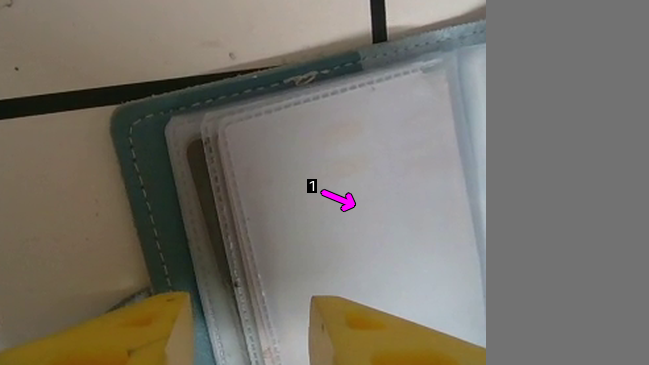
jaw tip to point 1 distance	38 mm
